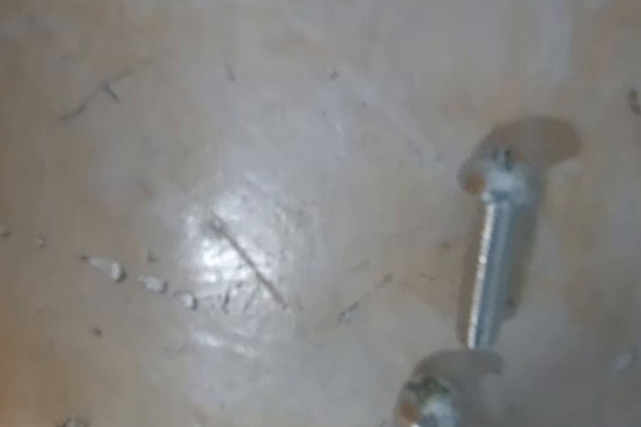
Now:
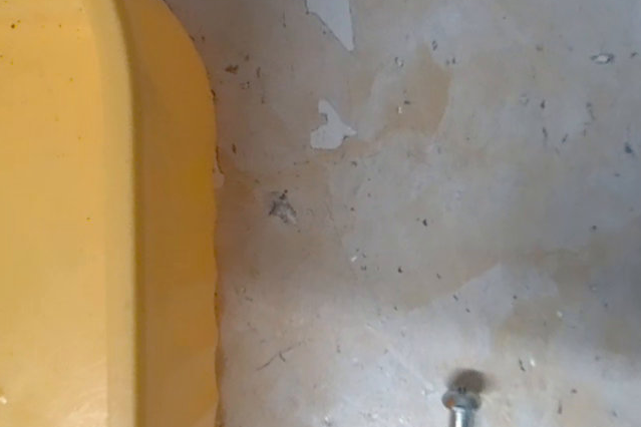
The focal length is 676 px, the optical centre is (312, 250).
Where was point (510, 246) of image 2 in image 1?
out of view
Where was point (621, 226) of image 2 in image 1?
out of view
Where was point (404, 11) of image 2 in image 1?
out of view
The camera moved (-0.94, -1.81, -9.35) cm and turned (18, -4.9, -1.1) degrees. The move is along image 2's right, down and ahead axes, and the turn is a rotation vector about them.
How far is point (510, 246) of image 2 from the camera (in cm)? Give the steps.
Match in image 1: out of view, so can't triangulate
Estimated depth ≈ 16.5 cm
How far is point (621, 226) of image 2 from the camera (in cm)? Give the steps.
Match in image 1: out of view, so can't triangulate
Estimated depth ≈ 15.9 cm
